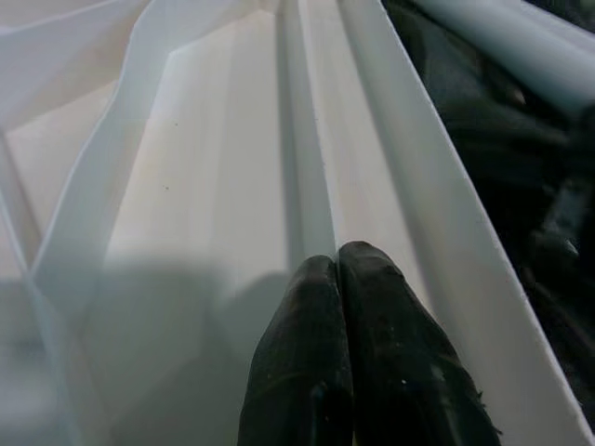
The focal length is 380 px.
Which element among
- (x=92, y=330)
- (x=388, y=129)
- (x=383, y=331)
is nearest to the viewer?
(x=383, y=331)

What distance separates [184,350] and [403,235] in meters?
0.08

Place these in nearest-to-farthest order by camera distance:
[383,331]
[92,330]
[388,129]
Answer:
[383,331] < [92,330] < [388,129]

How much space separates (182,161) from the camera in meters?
0.15

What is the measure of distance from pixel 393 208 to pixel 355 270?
0.06 metres

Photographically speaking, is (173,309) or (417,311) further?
(173,309)

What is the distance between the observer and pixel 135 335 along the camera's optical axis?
0.363ft

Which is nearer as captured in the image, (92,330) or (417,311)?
(417,311)

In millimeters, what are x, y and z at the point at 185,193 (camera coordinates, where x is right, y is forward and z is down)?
(-45, 145, -11)

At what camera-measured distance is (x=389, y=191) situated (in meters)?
0.14

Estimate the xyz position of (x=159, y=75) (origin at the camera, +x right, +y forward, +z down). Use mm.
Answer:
(-69, 181, -71)

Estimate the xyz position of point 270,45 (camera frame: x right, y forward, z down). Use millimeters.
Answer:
(-17, 199, -94)

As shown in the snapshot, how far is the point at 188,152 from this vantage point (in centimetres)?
15.7

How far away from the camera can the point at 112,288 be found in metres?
0.12

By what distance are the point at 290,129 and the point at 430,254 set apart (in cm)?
7.9

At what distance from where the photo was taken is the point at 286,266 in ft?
0.40

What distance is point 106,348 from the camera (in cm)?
10.7

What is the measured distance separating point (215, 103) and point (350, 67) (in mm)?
67

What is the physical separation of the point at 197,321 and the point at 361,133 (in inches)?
3.73

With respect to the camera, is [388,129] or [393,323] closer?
[393,323]

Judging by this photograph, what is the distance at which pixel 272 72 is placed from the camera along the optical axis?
188 mm

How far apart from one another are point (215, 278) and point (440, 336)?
0.257ft

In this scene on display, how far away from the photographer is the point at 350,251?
9.0cm
